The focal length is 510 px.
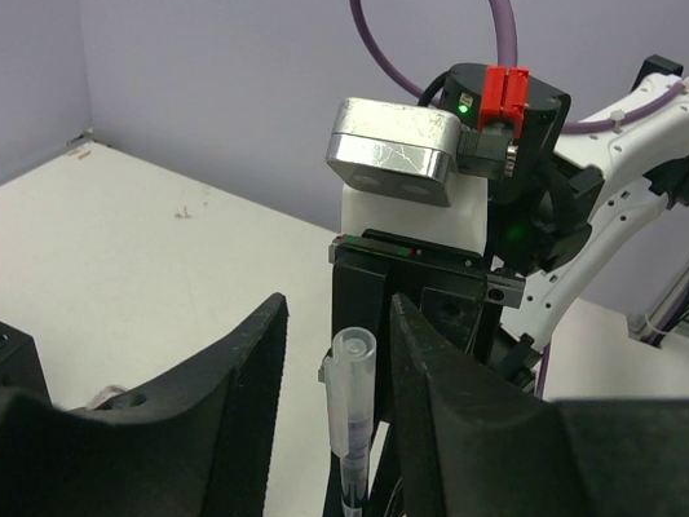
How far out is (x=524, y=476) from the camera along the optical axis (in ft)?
0.144

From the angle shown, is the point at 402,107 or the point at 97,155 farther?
the point at 97,155

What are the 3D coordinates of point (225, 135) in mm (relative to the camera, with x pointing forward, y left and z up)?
(861, 202, 211)

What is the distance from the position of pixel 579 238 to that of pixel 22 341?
43.2 centimetres

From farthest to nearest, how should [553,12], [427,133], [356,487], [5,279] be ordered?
1. [5,279]
2. [553,12]
3. [356,487]
4. [427,133]

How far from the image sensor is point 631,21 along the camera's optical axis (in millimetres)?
572

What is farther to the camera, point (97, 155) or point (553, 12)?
point (97, 155)

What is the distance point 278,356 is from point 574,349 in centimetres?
68.1

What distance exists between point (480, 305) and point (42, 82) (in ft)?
2.908

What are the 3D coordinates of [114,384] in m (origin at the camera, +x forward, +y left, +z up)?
(0.551, 0.247, -0.136)

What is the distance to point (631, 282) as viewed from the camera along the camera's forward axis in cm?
75.5

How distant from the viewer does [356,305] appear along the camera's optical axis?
0.193 metres

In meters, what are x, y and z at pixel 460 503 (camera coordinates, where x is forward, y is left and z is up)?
(0.058, -0.014, -0.028)

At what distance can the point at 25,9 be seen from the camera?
0.739m

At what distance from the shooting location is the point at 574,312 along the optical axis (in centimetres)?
77.3

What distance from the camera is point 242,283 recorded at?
704 millimetres

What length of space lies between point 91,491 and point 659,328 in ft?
2.843

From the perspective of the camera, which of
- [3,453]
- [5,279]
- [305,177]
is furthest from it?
[305,177]

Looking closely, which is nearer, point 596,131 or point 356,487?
point 356,487

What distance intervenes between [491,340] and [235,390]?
0.153 m

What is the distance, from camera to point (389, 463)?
0.188 m

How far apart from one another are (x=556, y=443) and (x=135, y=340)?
62.6 centimetres

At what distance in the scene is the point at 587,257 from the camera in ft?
1.543
